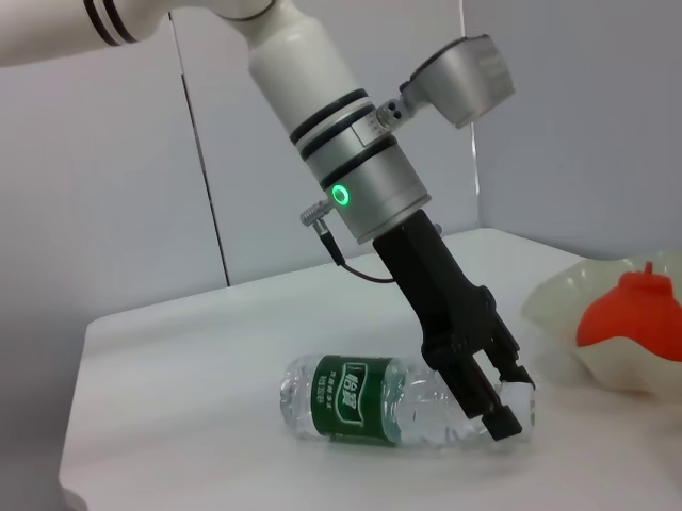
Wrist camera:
Query: Checking: how far is the bottle at <357, 399> from my camera right now in cm? Roughly is fine.
Result: 44
Query: From where this photo was taken, how far away is the pale green fruit plate in cm? Roughly is fine.
Result: 57
Query: Point <109, 130> — depth in cm? Roughly is fine.
Result: 81
Query: which is nearer, point <26, 437> or point <531, 430>
Result: point <531, 430>
